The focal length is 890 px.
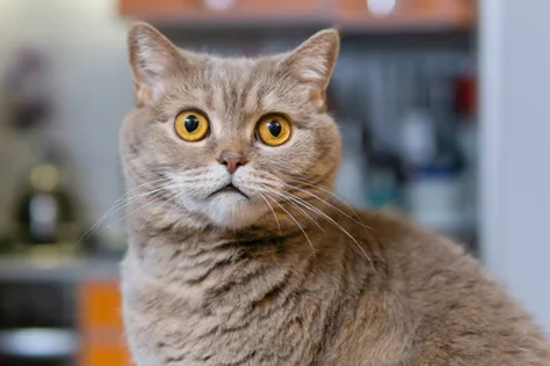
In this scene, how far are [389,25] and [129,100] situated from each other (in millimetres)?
860

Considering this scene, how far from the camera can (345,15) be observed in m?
2.30

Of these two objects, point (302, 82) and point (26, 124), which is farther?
point (26, 124)

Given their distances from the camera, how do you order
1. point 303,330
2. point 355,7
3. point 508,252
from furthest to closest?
1. point 355,7
2. point 508,252
3. point 303,330

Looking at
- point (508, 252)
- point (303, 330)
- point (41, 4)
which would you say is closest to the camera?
point (303, 330)

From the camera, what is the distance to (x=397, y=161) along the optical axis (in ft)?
8.32

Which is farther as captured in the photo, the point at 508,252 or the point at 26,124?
the point at 26,124

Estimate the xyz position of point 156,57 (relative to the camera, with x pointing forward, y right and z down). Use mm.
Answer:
(939, -126, -134)

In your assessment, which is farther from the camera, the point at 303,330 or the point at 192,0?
the point at 192,0

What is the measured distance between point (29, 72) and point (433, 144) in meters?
1.24

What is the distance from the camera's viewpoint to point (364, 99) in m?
2.64

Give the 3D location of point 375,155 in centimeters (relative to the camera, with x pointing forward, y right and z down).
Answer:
(254, 29, -8)

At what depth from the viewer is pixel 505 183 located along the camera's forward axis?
60.8 inches

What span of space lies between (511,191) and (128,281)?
2.60ft

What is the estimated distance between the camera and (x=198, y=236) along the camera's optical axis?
954 millimetres

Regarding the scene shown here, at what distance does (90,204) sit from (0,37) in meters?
0.59

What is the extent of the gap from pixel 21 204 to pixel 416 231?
69.2 inches

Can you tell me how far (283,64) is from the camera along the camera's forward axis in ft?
3.10

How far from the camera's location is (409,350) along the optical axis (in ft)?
2.88

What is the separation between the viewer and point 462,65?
8.64 feet

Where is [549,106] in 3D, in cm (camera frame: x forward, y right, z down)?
(152, 46, -13)

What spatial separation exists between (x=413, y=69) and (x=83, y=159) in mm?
1039

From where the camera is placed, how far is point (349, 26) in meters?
2.34
